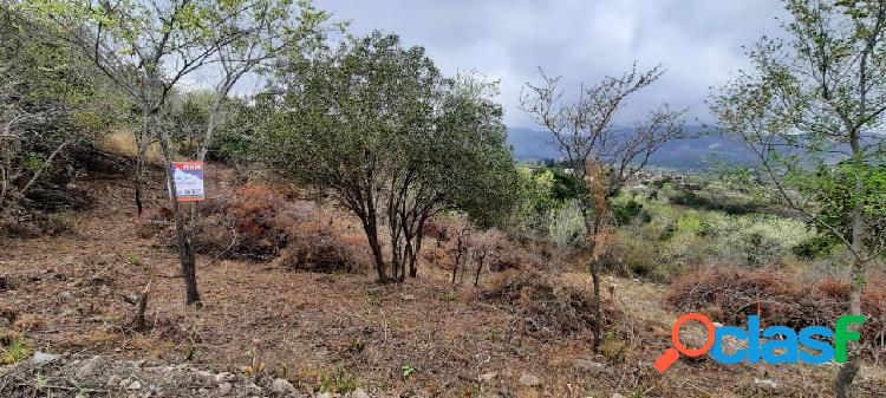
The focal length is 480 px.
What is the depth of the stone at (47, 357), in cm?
425.8
